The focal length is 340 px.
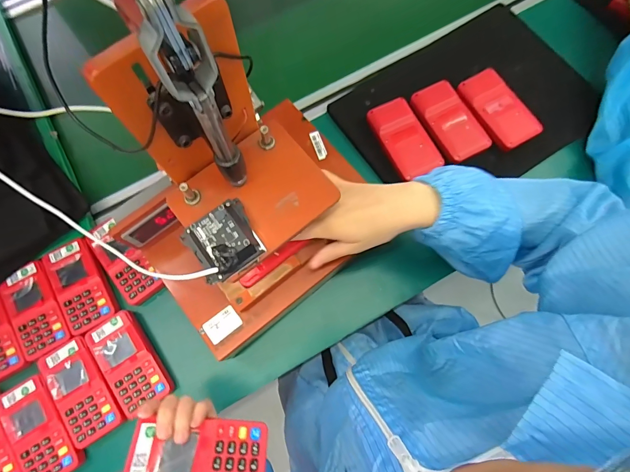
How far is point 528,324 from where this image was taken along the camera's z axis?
286 mm

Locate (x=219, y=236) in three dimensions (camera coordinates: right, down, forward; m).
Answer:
(-0.083, 0.000, 0.291)

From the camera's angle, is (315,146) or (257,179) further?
(315,146)

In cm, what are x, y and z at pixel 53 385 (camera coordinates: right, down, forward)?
(-31.9, 18.2, 39.7)

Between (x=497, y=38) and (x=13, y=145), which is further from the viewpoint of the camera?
(x=497, y=38)

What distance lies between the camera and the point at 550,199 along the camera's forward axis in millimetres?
370

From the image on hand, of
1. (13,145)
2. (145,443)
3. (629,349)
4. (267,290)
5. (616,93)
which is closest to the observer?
(629,349)

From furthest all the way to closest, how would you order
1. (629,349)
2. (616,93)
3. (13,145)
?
1. (616,93)
2. (13,145)
3. (629,349)

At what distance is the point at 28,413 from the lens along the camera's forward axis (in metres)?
0.39

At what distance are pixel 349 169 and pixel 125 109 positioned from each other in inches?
10.80

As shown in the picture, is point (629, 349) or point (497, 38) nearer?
point (629, 349)

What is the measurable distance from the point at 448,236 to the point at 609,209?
0.15m

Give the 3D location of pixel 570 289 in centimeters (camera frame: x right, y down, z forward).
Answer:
(22.4, 4.8, 31.2)

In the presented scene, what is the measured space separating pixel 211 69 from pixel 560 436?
0.911 ft

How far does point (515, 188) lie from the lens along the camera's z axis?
1.215 feet

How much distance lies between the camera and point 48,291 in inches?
16.96

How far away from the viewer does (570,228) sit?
0.35 m

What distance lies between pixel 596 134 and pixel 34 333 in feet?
2.62

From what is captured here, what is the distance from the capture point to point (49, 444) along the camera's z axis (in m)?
0.38

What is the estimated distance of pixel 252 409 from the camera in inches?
40.26

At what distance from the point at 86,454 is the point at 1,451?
0.10 m

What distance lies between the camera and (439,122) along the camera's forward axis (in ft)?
1.64

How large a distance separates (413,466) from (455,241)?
216 mm
